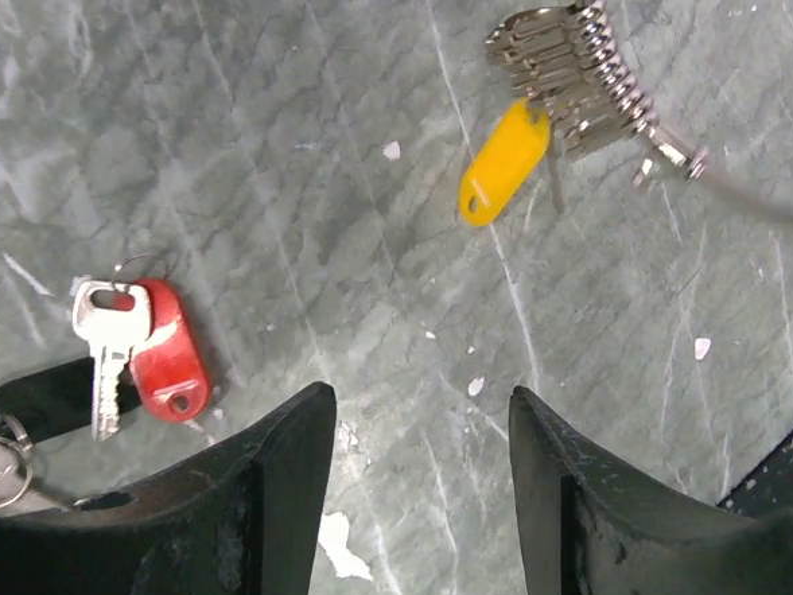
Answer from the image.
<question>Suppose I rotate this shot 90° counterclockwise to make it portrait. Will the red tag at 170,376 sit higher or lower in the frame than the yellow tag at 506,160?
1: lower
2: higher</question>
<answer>1: lower</answer>
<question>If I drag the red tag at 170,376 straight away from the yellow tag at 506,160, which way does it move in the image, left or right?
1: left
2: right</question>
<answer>1: left</answer>
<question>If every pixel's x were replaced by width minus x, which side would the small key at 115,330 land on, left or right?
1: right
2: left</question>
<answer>1: right</answer>
